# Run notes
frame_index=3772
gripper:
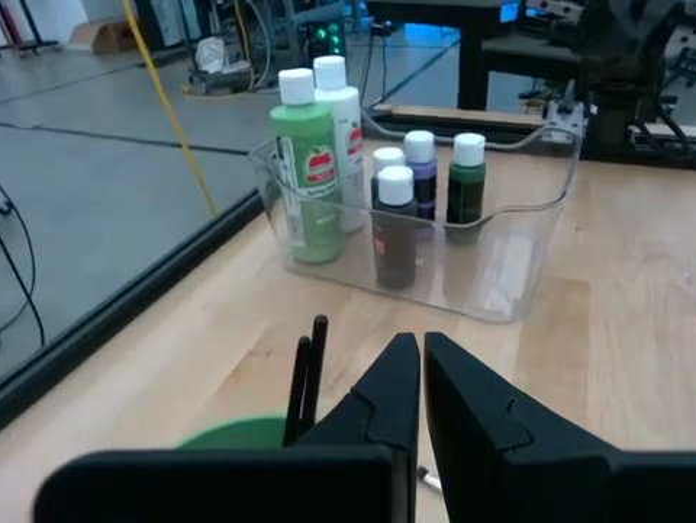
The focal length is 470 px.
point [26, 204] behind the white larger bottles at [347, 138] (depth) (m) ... 2.11
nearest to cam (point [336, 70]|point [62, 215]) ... point [336, 70]
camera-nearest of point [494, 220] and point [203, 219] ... point [494, 220]
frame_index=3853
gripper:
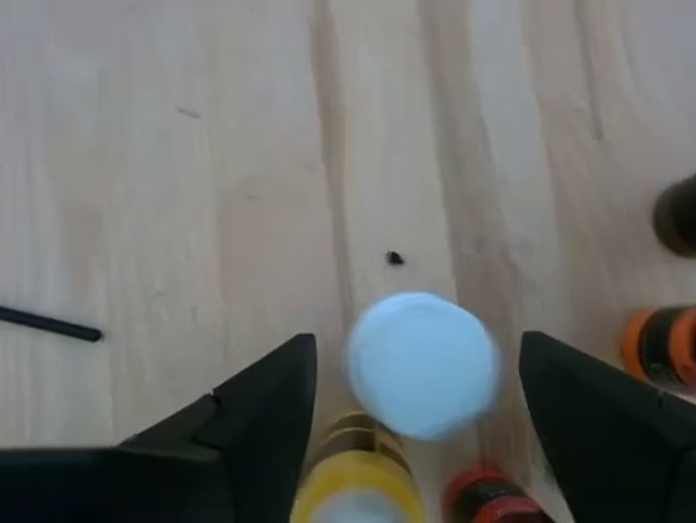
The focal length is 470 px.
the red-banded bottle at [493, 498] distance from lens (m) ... 0.15
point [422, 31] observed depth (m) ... 0.20
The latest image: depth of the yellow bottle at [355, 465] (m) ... 0.11
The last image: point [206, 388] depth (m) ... 0.18
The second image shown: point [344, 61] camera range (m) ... 0.20
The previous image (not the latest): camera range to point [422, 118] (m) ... 0.72
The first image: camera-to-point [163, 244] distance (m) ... 2.08
